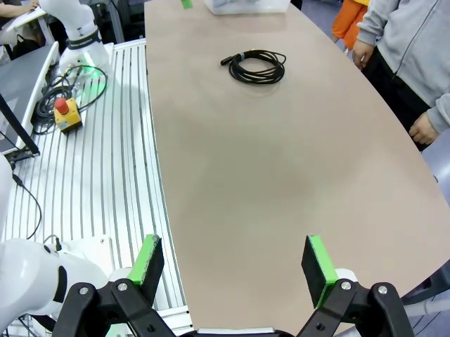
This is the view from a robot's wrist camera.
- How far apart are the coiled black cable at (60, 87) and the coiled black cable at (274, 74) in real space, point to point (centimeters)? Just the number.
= 71.7
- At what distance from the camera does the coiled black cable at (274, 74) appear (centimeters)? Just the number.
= 57.4
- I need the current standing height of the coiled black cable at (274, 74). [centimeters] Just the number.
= 2.0
